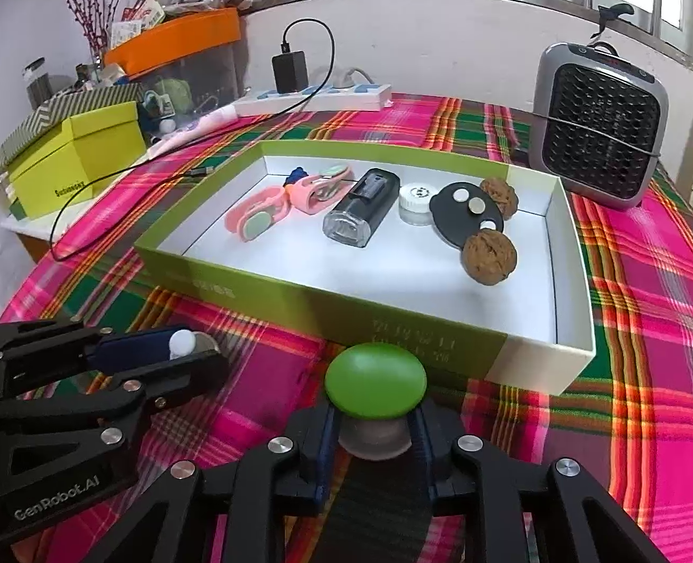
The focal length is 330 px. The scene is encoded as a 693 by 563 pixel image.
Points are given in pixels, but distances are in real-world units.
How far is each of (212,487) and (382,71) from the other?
629 millimetres

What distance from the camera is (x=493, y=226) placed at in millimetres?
178

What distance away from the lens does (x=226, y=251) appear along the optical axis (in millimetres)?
207

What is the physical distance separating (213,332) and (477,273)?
143mm

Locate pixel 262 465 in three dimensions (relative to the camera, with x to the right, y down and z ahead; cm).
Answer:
(-2.1, 4.5, 6.9)

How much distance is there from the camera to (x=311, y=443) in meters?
0.078

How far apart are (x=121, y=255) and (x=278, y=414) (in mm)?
210

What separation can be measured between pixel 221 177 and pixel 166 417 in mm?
173

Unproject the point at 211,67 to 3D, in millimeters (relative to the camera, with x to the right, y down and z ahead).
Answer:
(-269, -417, 493)

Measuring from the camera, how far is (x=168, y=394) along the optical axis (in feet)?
0.340

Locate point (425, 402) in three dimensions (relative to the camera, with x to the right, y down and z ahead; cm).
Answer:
(2.5, 3.8, 9.5)

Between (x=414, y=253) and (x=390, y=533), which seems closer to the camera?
(x=390, y=533)

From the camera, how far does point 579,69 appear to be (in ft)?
0.515

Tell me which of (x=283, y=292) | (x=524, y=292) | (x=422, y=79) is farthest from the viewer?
(x=422, y=79)

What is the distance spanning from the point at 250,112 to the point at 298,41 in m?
0.215

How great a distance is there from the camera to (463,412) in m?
0.118

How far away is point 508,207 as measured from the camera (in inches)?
7.29

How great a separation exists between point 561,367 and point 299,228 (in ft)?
0.571

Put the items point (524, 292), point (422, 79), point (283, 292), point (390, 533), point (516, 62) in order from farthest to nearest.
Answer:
point (422, 79)
point (516, 62)
point (524, 292)
point (283, 292)
point (390, 533)

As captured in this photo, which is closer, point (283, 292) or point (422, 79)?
point (283, 292)

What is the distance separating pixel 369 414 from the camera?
0.298ft

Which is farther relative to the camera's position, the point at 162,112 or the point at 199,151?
the point at 162,112

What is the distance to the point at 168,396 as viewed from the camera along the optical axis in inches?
4.08
